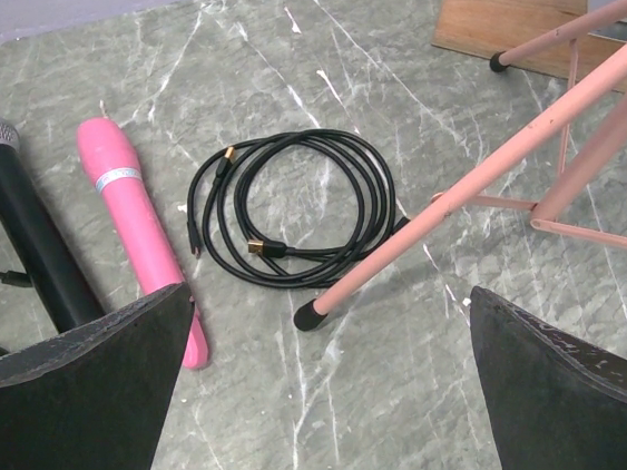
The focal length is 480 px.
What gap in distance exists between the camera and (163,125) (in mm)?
482

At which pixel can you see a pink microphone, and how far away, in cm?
(134, 226), 39.3 cm

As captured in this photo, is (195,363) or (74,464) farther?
(195,363)

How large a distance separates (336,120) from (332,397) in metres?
0.268

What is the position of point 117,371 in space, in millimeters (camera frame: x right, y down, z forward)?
(-42, 29, 105)

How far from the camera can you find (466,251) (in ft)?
1.379

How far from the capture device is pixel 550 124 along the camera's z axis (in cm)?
24.3

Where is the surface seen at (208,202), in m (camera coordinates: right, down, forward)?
(-0.092, -0.029, 0.437)

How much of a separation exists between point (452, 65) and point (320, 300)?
0.323 metres

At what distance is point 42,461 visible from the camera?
0.081 metres

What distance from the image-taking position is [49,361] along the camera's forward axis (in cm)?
8.9

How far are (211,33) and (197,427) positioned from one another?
1.340 feet

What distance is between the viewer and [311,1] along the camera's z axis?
1.865 feet

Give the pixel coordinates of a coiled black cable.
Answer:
(295, 209)

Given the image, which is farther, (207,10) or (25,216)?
(207,10)

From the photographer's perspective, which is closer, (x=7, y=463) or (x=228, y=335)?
(x=7, y=463)

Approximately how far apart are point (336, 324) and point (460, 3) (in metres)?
0.409

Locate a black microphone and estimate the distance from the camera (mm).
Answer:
(33, 232), 389 mm

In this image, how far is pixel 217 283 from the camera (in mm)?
406

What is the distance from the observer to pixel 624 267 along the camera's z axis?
16.25 inches
